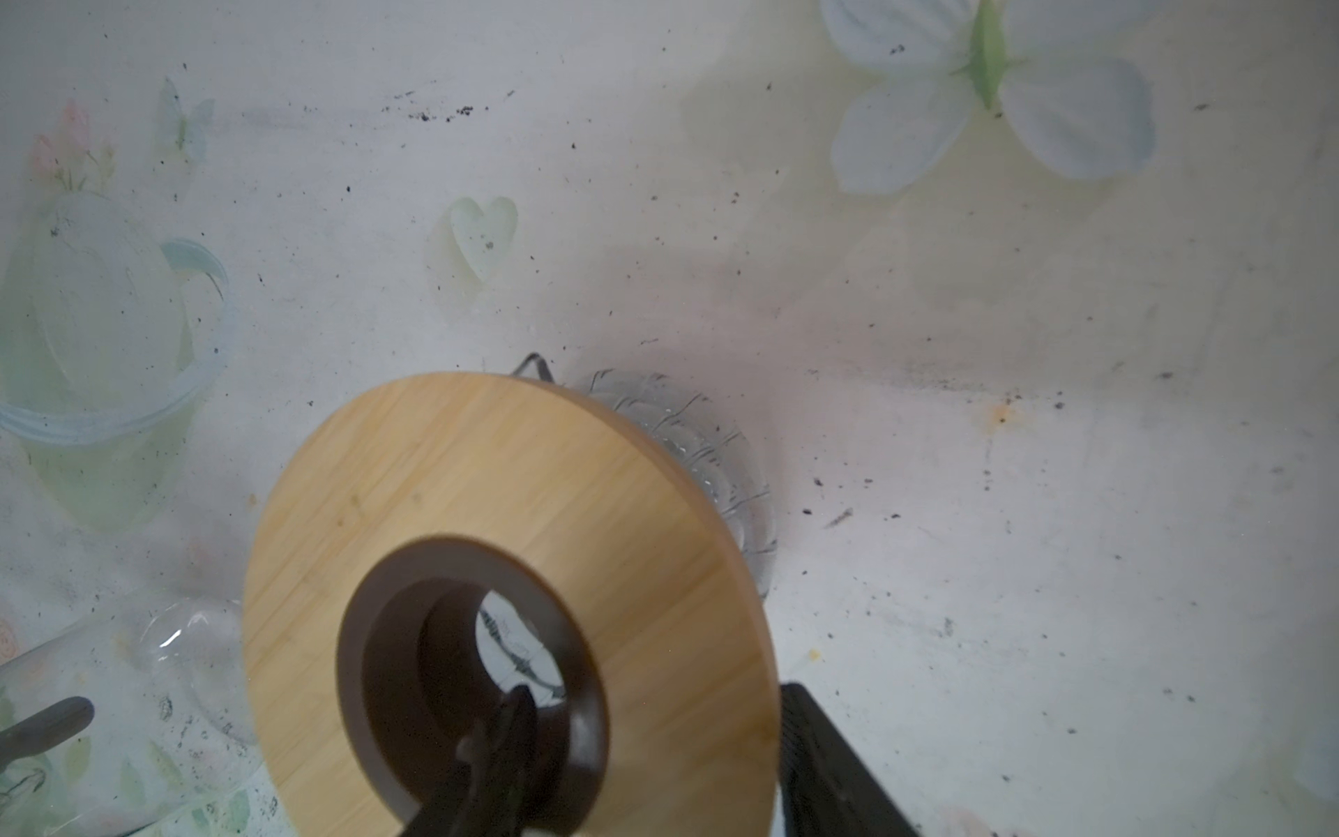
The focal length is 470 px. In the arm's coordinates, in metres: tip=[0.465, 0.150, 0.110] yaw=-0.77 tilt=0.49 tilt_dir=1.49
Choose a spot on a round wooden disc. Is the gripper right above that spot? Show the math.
Round wooden disc: at (490, 460)
Going straight down, the gripper lands at: (651, 711)
Offset right in the image ≈ -0.025 m
Offset up in the image ≈ 0.048 m
Image right, in the arm's axes = (cos(yaw), sin(yaw)) = (cos(-0.77), sin(-0.77)) = (0.718, -0.696)
Image up, in the arm's axes = (-sin(yaw), cos(yaw)) = (0.696, 0.718)
Move = offset right × image right + offset up × image up = -0.025 × (0.718, -0.696) + 0.048 × (0.696, 0.718) = (0.015, 0.052) m
Goal = tip + move = (0.465, 0.150) + (0.015, 0.052) = (0.480, 0.202) m
Distance to move = √(0.015² + 0.052²) = 0.054 m
Lined up (within 0.02 m)? 0.054 ≥ 0.02, so no
